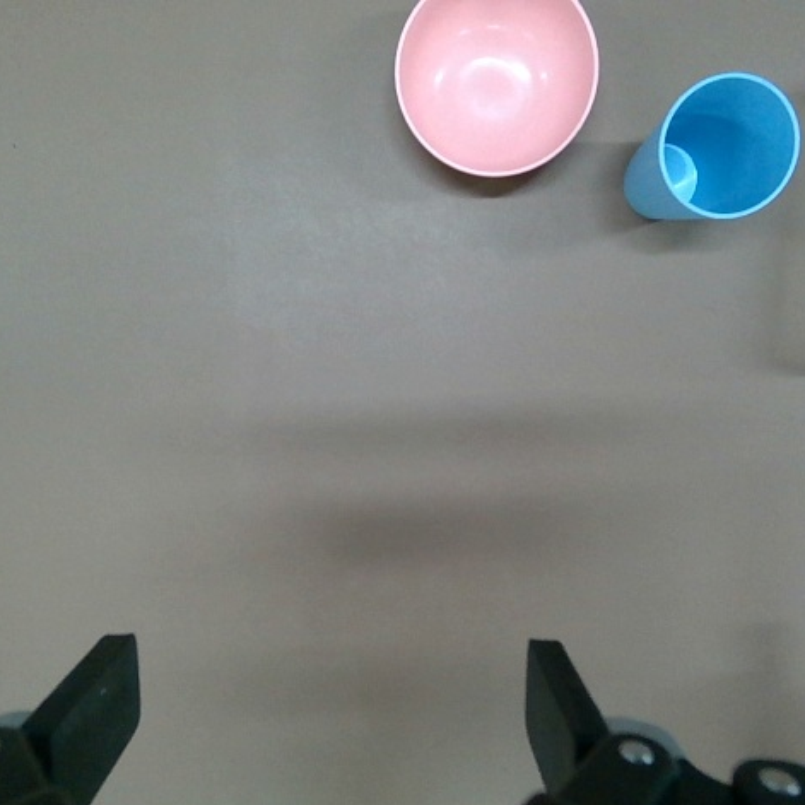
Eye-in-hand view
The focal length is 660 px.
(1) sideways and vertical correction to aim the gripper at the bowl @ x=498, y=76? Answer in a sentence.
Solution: Shift 9.7 cm right and 26.4 cm up.
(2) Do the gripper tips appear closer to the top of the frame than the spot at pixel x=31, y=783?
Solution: Yes.
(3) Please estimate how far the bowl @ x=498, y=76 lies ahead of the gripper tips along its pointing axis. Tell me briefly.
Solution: 33.9 cm.
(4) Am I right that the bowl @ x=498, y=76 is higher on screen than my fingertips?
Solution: Yes.
